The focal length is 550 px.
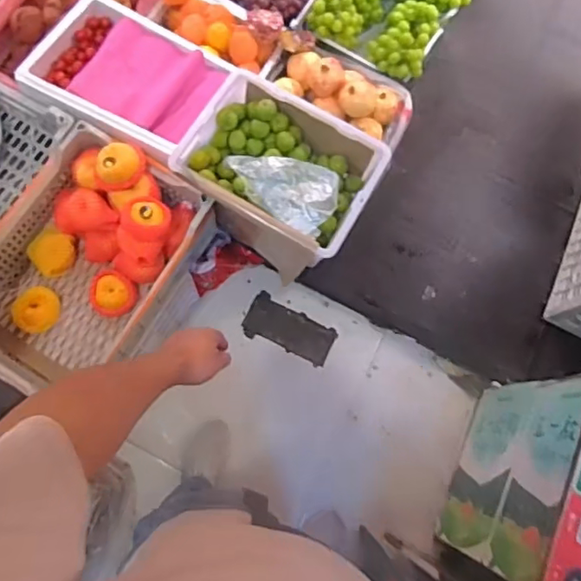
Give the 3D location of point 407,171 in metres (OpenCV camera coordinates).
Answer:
(0.343, -0.362, 1.637)

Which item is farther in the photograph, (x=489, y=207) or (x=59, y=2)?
(x=489, y=207)

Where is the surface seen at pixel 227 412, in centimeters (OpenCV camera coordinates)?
(-18.3, 33.2, 158.2)

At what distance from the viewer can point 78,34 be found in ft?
4.170

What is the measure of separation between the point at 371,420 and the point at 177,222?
79.2 centimetres

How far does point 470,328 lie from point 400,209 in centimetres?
38.7

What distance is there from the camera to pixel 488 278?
1.590 meters

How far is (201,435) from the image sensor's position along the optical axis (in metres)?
1.554

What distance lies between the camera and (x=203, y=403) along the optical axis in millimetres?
1565

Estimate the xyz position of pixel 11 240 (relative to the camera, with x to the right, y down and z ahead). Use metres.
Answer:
(-0.636, -0.119, 1.216)

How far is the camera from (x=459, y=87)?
168.7 cm

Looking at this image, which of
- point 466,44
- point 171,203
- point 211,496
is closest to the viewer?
point 211,496

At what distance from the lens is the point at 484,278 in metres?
1.590

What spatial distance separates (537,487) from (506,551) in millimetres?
132

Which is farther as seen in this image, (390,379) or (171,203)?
(390,379)

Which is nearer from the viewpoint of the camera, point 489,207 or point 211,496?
point 211,496

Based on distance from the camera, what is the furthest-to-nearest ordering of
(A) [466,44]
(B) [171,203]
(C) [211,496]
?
1. (A) [466,44]
2. (B) [171,203]
3. (C) [211,496]

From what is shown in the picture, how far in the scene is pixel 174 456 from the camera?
1.525 meters

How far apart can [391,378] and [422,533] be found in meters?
0.393

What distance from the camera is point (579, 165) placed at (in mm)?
1705

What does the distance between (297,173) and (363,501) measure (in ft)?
2.968

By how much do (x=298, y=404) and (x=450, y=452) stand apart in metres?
0.424

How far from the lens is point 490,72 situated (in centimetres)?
174.5
